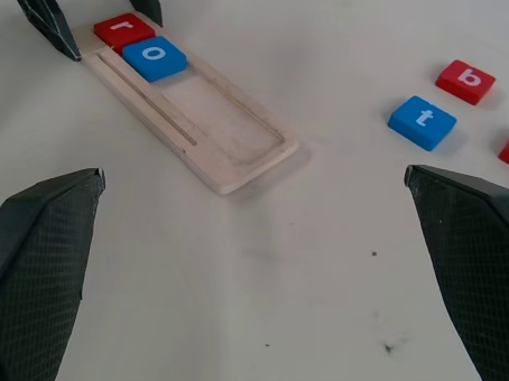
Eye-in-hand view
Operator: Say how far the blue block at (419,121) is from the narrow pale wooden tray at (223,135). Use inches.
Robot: 4.6 inches
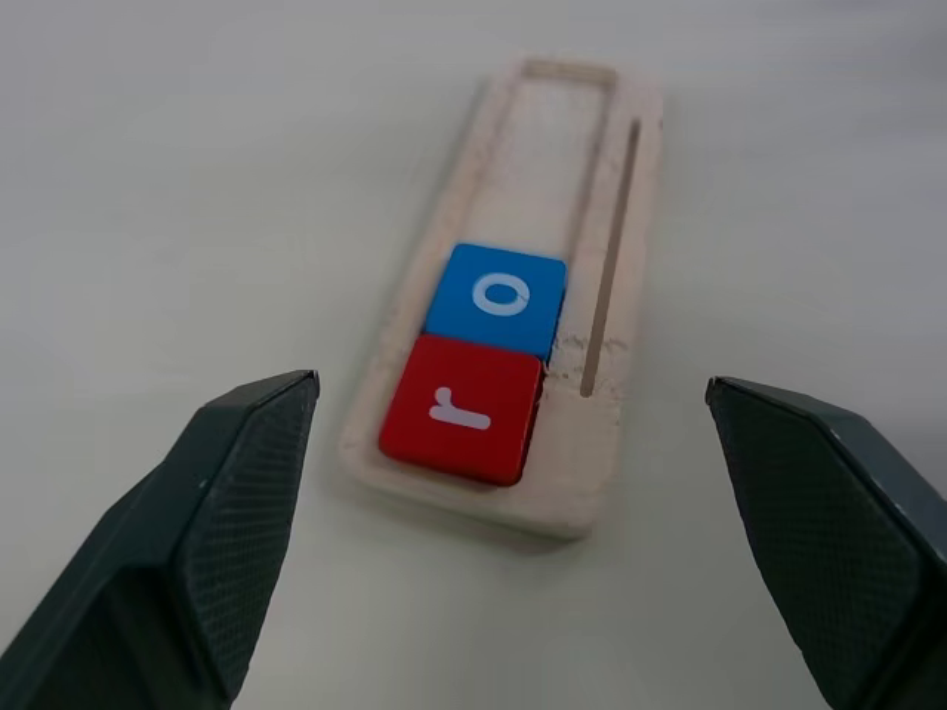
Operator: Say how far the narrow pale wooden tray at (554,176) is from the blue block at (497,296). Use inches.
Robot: 2.3 inches
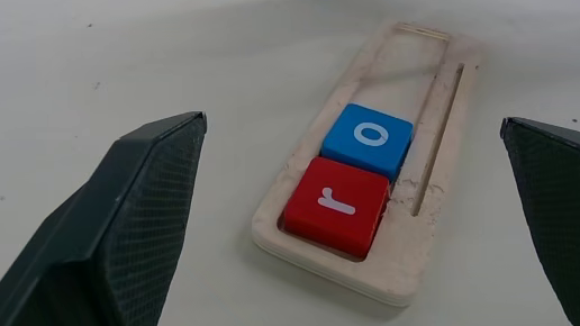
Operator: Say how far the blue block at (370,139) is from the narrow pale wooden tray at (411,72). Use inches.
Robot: 2.6 inches
